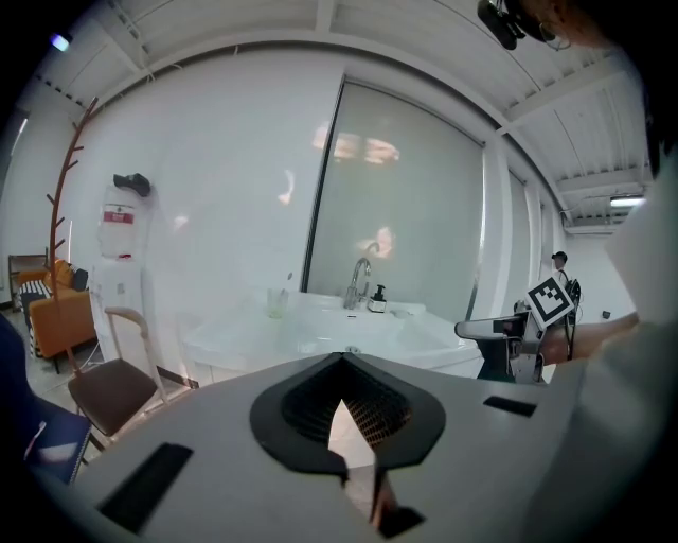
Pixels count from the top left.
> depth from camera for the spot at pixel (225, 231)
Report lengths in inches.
About 28.0 inches.
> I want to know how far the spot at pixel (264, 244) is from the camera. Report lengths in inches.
About 29.6 inches.
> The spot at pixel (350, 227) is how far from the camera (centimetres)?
About 96.9 centimetres.
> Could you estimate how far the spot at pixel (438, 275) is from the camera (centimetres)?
About 111.6 centimetres.
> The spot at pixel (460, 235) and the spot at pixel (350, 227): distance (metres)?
About 0.958 metres.
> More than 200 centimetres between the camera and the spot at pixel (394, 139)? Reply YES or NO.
NO.
